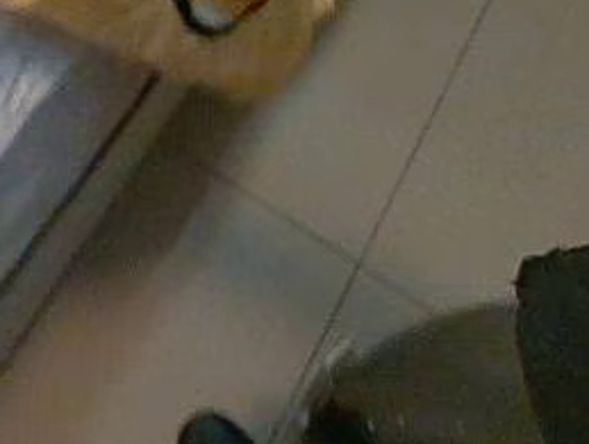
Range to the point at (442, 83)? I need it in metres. 1.068 m.
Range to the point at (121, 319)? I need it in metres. 0.844 m.
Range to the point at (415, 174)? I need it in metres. 1.014 m.
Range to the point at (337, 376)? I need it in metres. 0.529 m.
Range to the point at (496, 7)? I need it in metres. 1.140 m.
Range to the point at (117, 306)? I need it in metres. 0.847 m.
